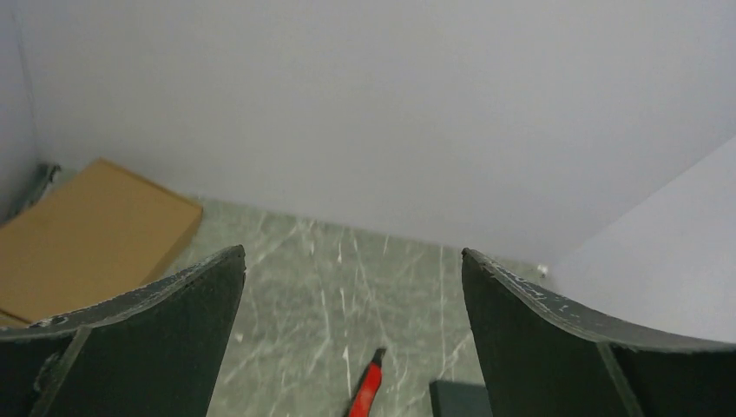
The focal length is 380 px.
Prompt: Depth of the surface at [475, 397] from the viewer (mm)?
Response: 664 millimetres

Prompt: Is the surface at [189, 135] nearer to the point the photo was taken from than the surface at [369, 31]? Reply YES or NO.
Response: NO

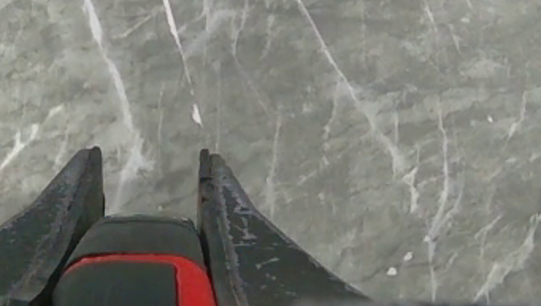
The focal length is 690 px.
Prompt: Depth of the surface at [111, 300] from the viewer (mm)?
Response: 77 millimetres

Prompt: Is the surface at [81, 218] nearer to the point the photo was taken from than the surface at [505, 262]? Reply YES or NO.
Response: YES

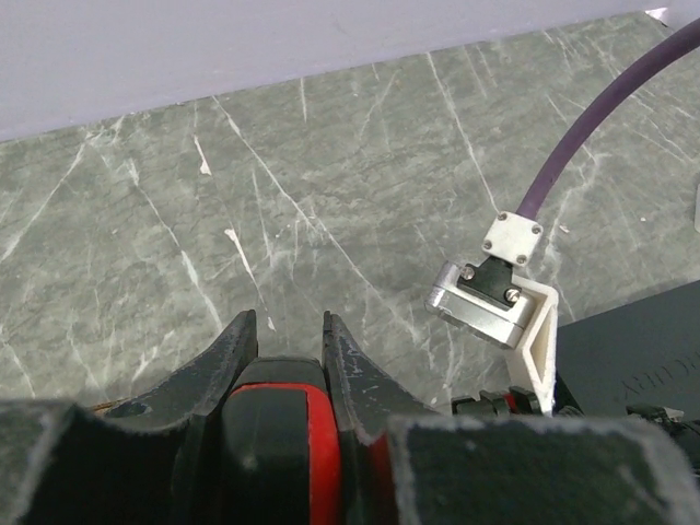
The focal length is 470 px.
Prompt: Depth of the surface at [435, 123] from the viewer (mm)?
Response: 464 millimetres

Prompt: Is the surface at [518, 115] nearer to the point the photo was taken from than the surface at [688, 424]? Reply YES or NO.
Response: NO

